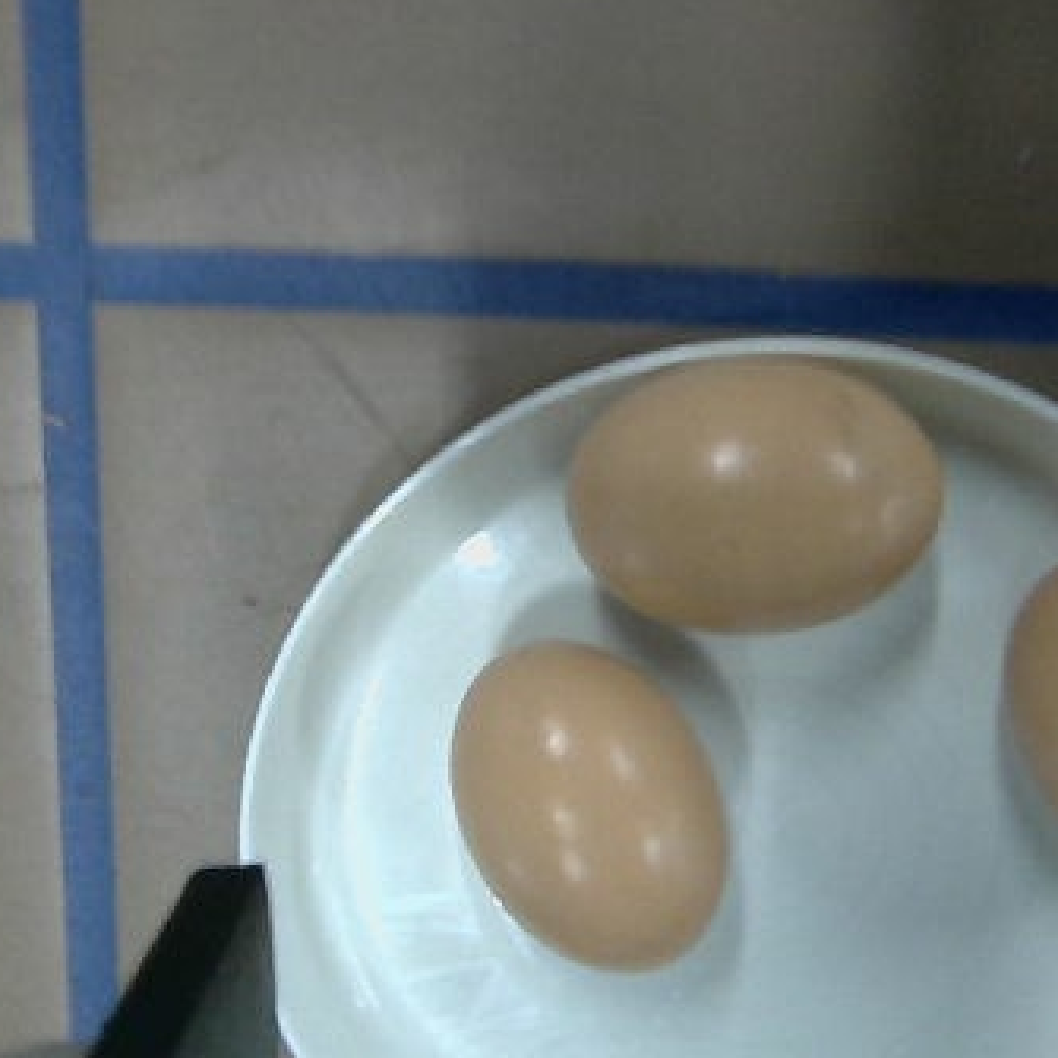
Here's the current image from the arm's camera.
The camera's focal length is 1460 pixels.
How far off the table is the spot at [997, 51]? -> Its height is 0mm.
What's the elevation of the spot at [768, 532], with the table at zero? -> Its height is 33mm.
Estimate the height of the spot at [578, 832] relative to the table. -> It's 38mm up.
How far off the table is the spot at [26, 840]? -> It's 0mm up.
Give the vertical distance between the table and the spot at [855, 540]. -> It's 31mm up.
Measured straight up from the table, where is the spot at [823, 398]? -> Its height is 27mm.
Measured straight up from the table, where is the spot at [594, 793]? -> Its height is 36mm.
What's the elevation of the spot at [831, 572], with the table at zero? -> Its height is 32mm.
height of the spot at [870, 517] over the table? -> Its height is 31mm.
